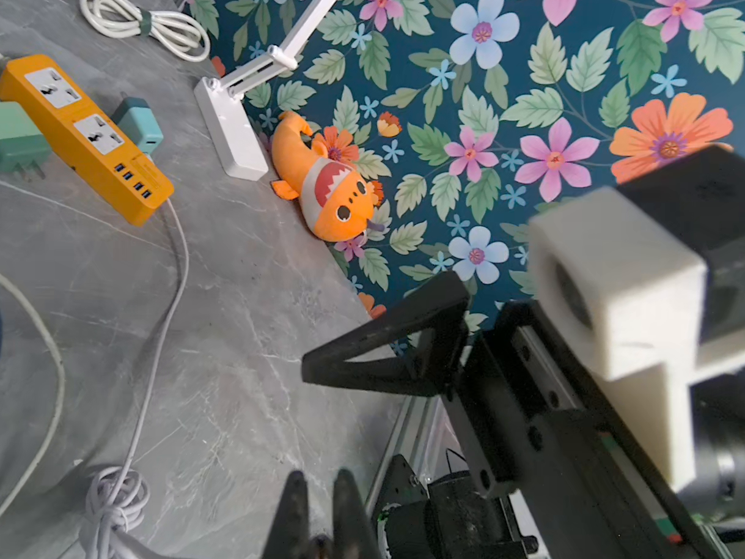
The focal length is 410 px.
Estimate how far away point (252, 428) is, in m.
0.40
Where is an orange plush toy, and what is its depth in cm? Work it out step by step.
Location: (329, 188)
Endpoints: (272, 143), (365, 228)
Apparent size = √((365 − 272)² + (228 − 143)²) = 126 px
Physical size ≈ 19.2 cm
Distance from the camera = focal length × physical size / apparent size = 410 × 19.2 / 126 = 62.5 cm
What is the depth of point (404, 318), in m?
0.17
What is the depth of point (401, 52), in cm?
60.9
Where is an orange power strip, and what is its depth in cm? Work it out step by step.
Location: (88, 142)
Endpoints: (61, 158), (104, 114)
Apparent size = √((104 − 61)² + (158 − 114)²) = 62 px
Physical size ≈ 5.4 cm
Distance from the camera = focal length × physical size / apparent size = 410 × 5.4 / 62 = 35.7 cm
